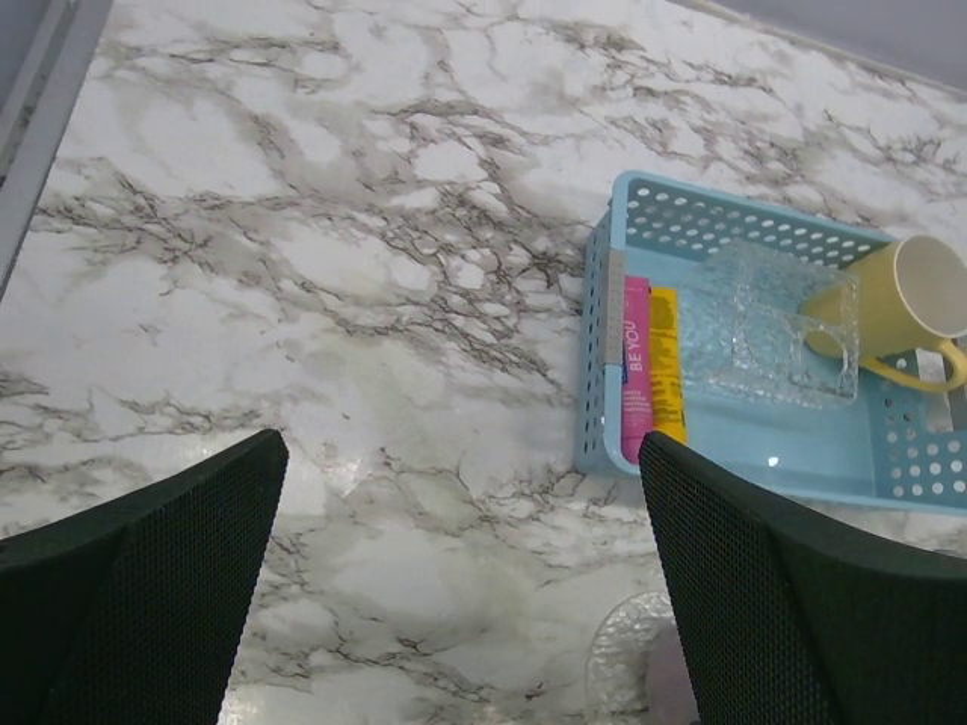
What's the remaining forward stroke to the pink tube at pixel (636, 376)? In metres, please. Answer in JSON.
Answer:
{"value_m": 0.184}
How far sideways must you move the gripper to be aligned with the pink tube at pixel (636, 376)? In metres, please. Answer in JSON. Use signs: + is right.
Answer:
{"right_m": 0.112}
